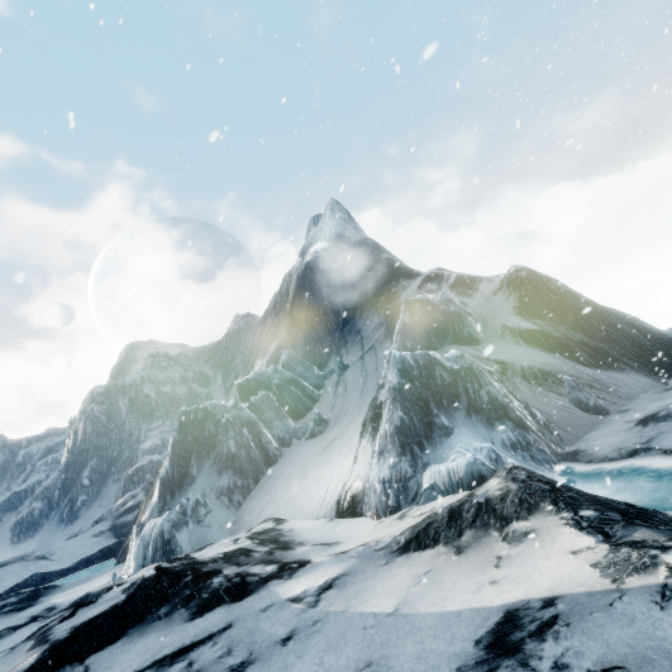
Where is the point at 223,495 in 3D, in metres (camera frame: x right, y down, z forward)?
(-5.67, 8.06, 20.91)

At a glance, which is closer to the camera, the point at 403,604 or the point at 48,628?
the point at 403,604

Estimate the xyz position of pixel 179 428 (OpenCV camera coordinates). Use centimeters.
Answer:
(-959, 567, 2533)

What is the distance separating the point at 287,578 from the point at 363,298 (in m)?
34.2

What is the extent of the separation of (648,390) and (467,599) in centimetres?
1807

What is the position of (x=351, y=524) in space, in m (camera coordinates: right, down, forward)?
(0.55, 6.60, 14.37)

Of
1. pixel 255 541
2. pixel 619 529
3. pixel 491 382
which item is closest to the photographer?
pixel 619 529

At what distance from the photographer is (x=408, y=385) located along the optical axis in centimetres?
1800

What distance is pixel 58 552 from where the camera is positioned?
3567 cm

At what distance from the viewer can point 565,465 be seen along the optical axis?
1354cm

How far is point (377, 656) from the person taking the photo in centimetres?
572

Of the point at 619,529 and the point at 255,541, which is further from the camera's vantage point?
the point at 255,541

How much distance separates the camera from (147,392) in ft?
220

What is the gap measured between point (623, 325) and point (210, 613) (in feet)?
87.1

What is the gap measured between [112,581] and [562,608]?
67.2ft

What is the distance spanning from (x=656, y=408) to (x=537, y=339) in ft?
27.6

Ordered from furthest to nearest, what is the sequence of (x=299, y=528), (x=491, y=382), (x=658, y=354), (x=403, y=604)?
1. (x=658, y=354)
2. (x=491, y=382)
3. (x=299, y=528)
4. (x=403, y=604)

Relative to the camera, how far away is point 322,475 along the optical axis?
19.6 m

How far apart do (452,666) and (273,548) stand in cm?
914

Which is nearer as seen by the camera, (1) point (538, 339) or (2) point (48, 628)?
(2) point (48, 628)

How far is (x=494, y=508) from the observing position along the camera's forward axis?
27.0ft

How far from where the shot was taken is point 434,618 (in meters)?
6.07

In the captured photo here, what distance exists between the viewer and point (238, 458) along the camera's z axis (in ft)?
74.3
